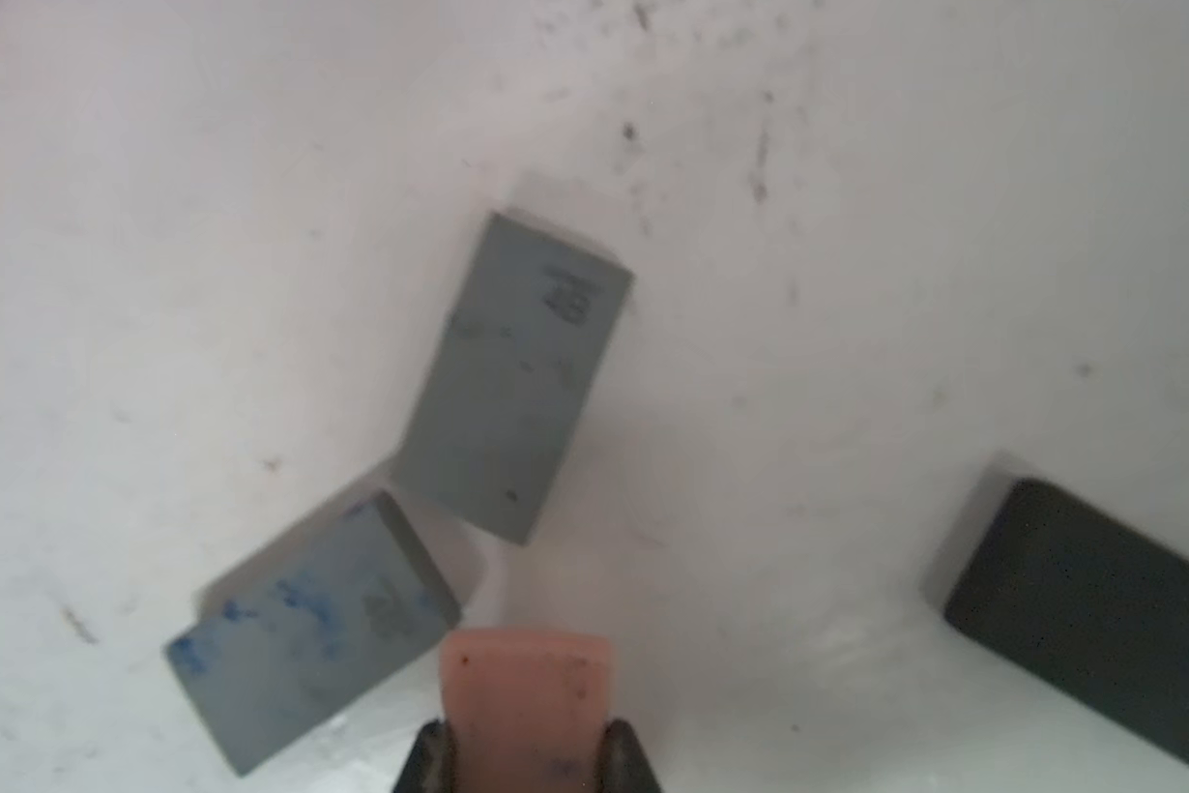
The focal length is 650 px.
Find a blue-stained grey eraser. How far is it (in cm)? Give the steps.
Pixel: (353, 606)
Opposite edges: (197, 710), (426, 553)
Size in pixels = sqrt((426 - 197)^2 + (710 - 553)^2) = 278 px
True size ≈ 4.5 cm
Depth = focal length * true size / size in pixels = 650 * 4.5 / 278 = 10.5 cm
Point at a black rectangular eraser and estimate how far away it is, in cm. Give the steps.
Pixel: (1101, 611)
Opposite edges: (1098, 711), (1186, 559)
Size in pixels = sqrt((1186 - 1098)^2 + (711 - 559)^2) = 176 px
True size ≈ 2.4 cm
Depth = focal length * true size / size in pixels = 650 * 2.4 / 176 = 8.9 cm
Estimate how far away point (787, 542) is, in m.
0.11
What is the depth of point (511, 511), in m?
0.10
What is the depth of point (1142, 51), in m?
0.10
